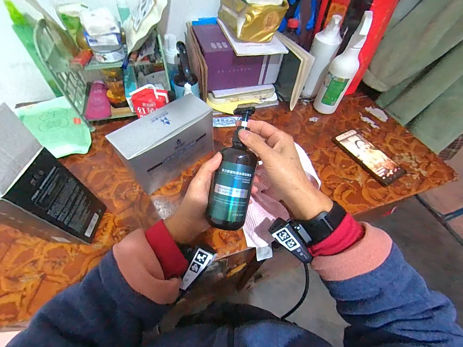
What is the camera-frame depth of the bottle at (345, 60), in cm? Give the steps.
Opposite edges: (372, 12), (319, 113)
Actual size across the line of sight ≈ 28.8 cm
Size in the image = √((372 - 319)² + (113 - 12)²) = 114 px
Focal length ≈ 200 px
Depth = focal length · actual size / size in the image = 200 · 28.8 / 114 = 50.5 cm
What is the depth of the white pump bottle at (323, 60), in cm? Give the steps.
Opposite edges: (337, 14), (305, 98)
Actual size across the line of sight ≈ 24.5 cm
Size in the image = √((337 - 305)² + (98 - 14)²) = 90 px
Depth = focal length · actual size / size in the image = 200 · 24.5 / 90 = 54.4 cm
